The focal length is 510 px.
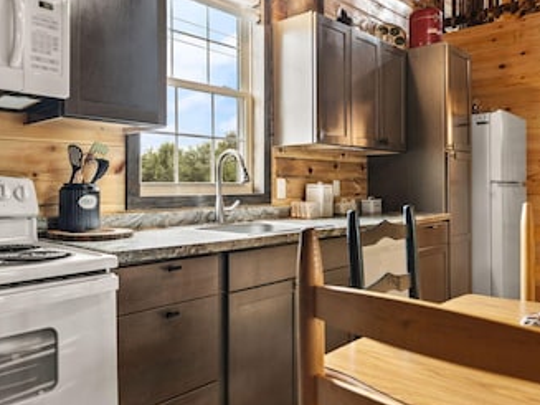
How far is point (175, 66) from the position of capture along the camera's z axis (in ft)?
9.36

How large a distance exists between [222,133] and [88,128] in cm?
103

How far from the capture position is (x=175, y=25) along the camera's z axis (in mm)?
2855

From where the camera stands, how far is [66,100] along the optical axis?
5.99ft

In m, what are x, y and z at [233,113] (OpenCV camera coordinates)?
(-0.24, -0.57, 3.22)

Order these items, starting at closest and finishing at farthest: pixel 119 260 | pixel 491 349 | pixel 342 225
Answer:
pixel 491 349 → pixel 119 260 → pixel 342 225

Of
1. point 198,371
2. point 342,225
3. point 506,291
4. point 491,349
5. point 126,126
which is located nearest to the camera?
point 491,349

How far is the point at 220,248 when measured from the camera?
6.35ft

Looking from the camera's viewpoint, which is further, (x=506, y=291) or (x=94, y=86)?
(x=506, y=291)

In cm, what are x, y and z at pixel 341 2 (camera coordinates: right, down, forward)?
(54, -154, 396)

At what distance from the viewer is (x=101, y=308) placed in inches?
57.2

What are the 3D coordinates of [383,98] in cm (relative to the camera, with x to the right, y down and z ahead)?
(82, -77, 381)

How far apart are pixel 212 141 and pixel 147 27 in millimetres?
1035

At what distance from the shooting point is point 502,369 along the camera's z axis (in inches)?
21.9

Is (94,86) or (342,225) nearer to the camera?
(94,86)

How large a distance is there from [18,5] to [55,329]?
40.9 inches

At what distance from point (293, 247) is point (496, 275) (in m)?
2.51

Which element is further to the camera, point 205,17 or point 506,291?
point 506,291

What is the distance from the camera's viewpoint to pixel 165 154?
9.09ft

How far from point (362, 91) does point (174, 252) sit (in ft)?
7.47

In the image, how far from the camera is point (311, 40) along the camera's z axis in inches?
124

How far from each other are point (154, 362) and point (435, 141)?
297 cm

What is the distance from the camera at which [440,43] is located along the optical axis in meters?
4.00
